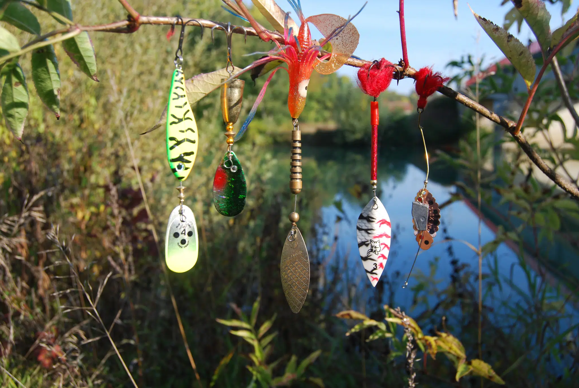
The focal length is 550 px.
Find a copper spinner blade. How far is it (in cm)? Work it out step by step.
Pixel: (295, 270)
Edge pixels: (295, 226), (296, 312)
Size in pixels = sqrt((296 - 295)**2 + (312 - 226)**2) = 86 px
Physical size ~ 4.0 cm
Depth = focal length * physical size / size in pixels = 550 * 4.0 / 86 = 25.6 cm
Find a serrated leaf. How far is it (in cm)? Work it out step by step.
Pixel: (198, 89)
Edge pixels: (141, 133), (238, 67)
Size in pixels = sqrt((238 - 141)**2 + (133 - 67)**2) = 117 px
Physical size ~ 5.0 cm
Depth = focal length * physical size / size in pixels = 550 * 5.0 / 117 = 23.5 cm
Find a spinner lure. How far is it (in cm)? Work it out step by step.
Pixel: (181, 170)
Edge pixels: (179, 18), (182, 271)
Size in pixels = sqrt((182 - 179)**2 + (271 - 18)**2) = 253 px
Physical size ~ 11.1 cm
Depth = focal length * physical size / size in pixels = 550 * 11.1 / 253 = 24.1 cm
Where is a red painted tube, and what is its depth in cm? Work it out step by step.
Pixel: (375, 138)
Edge pixels: (374, 101), (375, 180)
Size in pixels = sqrt((375 - 374)**2 + (180 - 101)**2) = 79 px
Physical size ~ 3.6 cm
Depth = focal length * physical size / size in pixels = 550 * 3.6 / 79 = 25.1 cm
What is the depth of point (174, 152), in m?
0.238
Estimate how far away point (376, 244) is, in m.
0.259
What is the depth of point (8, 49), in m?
0.200
